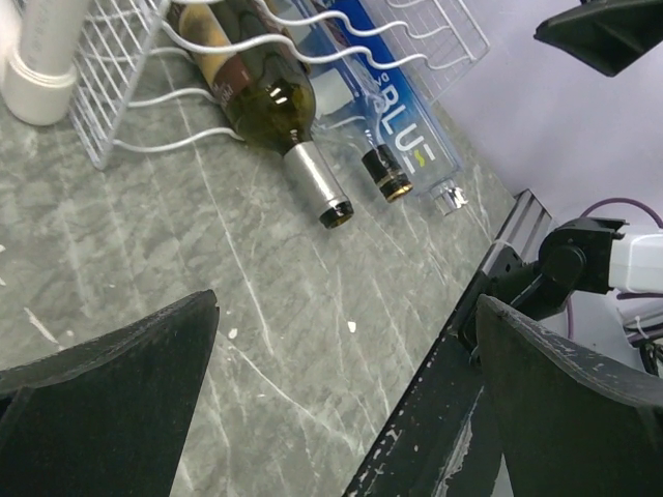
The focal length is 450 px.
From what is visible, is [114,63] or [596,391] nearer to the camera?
[596,391]

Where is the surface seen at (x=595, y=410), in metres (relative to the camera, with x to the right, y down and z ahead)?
(0.043, 0.027, 0.070)

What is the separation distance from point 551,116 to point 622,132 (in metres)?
0.100

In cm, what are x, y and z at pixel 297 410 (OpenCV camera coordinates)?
(-2.3, 11.4, 31.6)

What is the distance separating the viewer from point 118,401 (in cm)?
9.3

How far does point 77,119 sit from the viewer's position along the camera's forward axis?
308 millimetres

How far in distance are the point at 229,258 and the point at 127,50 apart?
0.502 ft

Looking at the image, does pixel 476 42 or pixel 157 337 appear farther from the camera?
pixel 476 42

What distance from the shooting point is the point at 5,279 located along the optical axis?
25.5 cm

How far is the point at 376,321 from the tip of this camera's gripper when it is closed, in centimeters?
25.5

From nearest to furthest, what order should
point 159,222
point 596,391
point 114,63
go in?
point 596,391 < point 114,63 < point 159,222

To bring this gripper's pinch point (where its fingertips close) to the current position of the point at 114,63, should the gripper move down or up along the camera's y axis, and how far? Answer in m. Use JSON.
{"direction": "up", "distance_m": 0.119}

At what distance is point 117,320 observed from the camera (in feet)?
0.910

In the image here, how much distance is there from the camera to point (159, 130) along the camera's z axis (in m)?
0.356

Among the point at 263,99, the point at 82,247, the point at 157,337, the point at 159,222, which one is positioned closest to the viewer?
the point at 157,337

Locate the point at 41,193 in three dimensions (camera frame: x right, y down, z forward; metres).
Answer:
(-0.177, -0.034, 0.286)

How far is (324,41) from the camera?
413 mm

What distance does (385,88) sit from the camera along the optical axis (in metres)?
0.469

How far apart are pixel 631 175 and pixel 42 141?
713mm

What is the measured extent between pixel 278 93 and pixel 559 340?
30.7 cm

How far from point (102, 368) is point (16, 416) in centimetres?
2.1

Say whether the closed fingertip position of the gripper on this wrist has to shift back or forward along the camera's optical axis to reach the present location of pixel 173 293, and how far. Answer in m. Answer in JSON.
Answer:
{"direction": "forward", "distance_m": 0.155}

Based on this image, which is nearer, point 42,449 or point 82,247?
point 42,449

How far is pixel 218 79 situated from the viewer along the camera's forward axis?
14.03 inches

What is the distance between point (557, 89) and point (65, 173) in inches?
24.78

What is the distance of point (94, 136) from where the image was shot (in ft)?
0.973

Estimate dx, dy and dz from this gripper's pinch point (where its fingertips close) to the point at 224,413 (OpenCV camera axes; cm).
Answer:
(-7.2, 8.6, 13.8)
